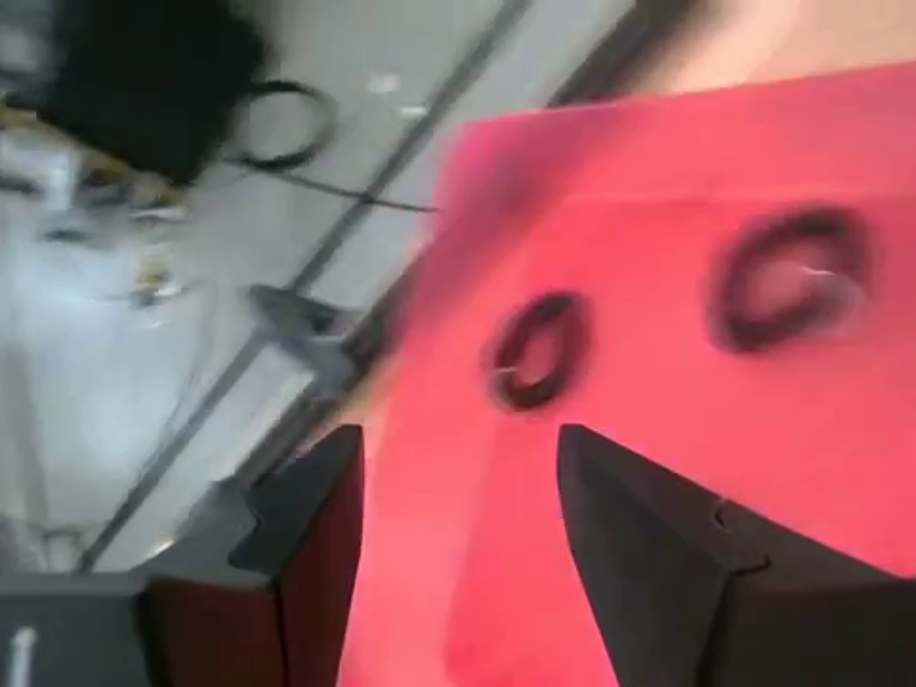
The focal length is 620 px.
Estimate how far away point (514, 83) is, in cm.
140.8
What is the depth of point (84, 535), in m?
2.240
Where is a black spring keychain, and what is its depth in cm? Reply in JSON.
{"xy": [829, 228], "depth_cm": 22.0}
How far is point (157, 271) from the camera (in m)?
2.282
